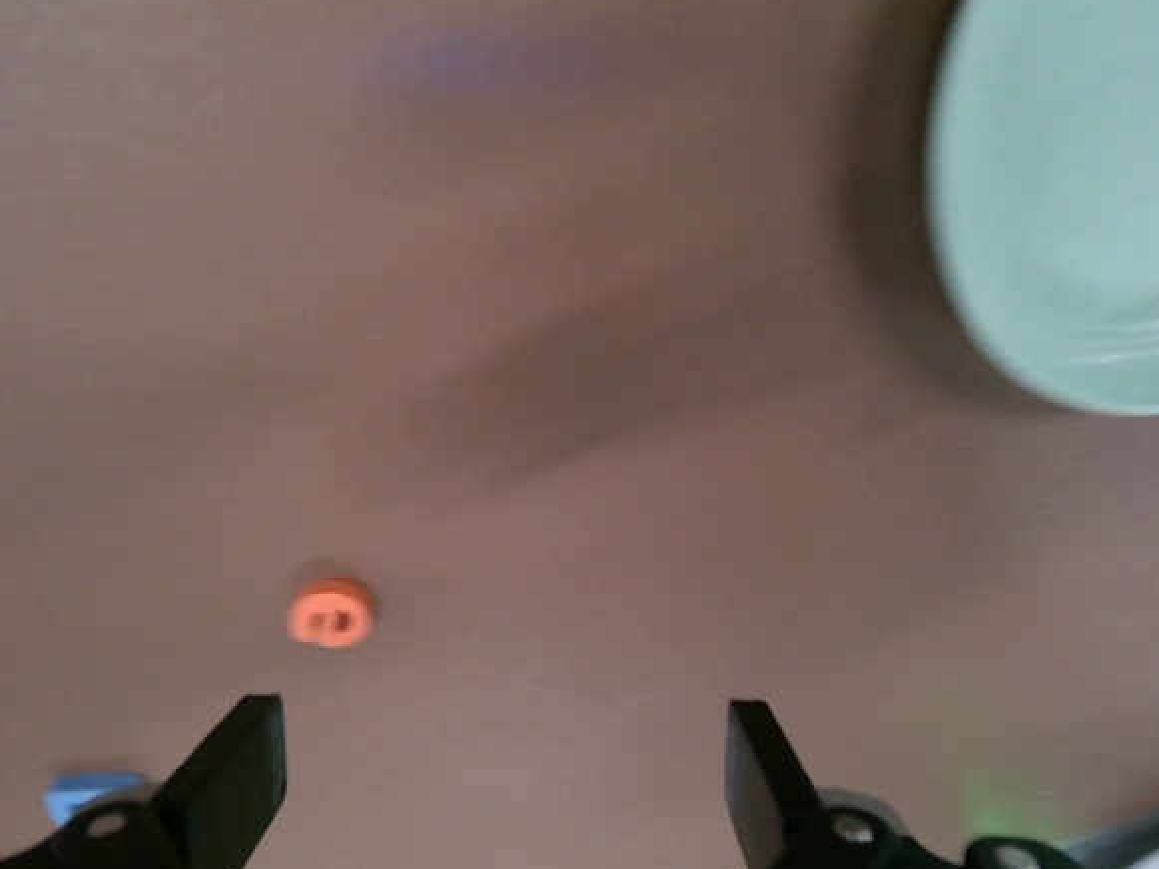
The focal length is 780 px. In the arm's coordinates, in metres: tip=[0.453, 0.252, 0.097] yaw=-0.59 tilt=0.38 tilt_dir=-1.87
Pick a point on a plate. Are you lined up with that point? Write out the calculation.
Plate: pixel (1062, 130)
Where the gripper would land: (490, 473)
Offset right in the image ~ 0.168 m
Offset up in the image ~ 0.104 m
Image right, in the arm's axes = (cos(yaw), sin(yaw)) = (cos(-0.59), sin(-0.59)) = (0.831, -0.556)
Image up, in the arm's axes = (-sin(yaw), cos(yaw)) = (0.556, 0.831)
Move = offset right * image right + offset up * image up = 0.168 * (0.831, -0.556) + 0.104 * (0.556, 0.831) = (0.197, -0.007) m
Target = tip + move = (0.453, 0.252) + (0.197, -0.007) = (0.650, 0.245) m
Length of the move = sqrt(0.197**2 + (-0.007)**2) = 0.197 m
Lined up (within 0.02 m)? 0.197 >= 0.02, so no
